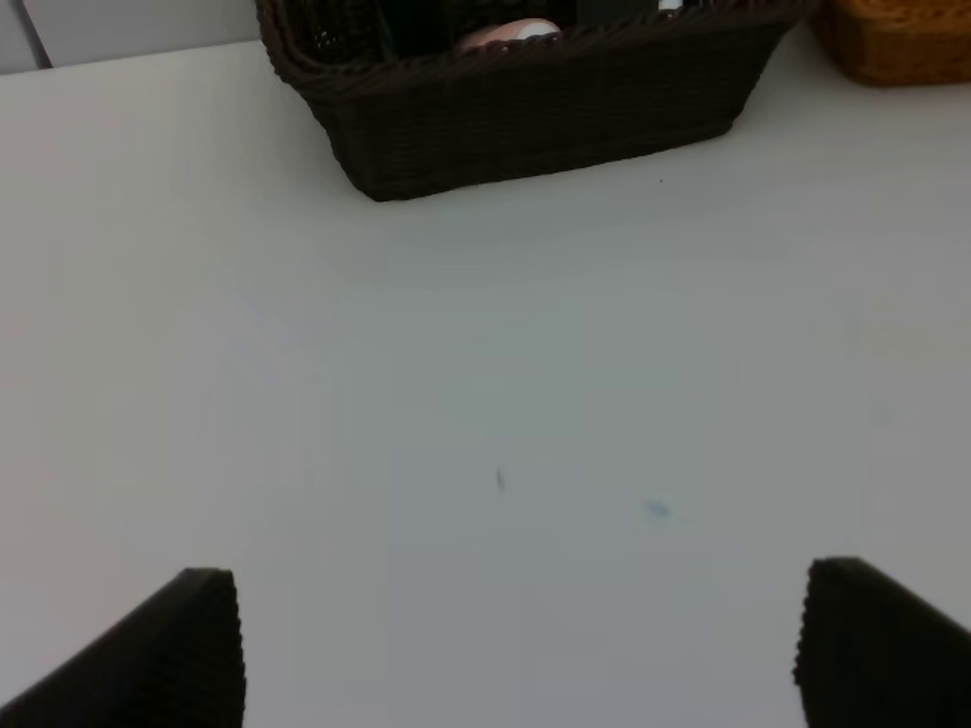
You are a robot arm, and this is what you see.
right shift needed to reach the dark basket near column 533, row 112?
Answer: Yep.
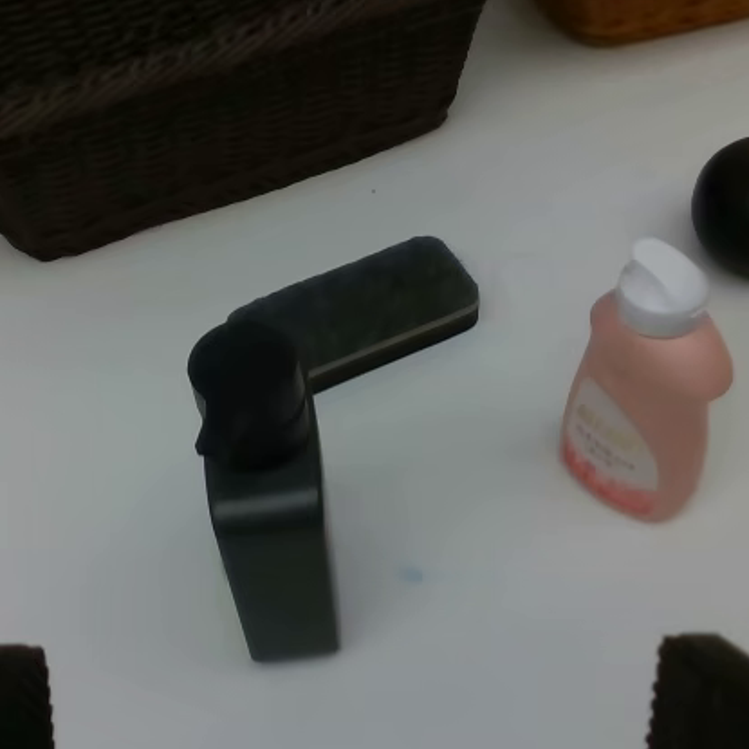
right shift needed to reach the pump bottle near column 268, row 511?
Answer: Nope.
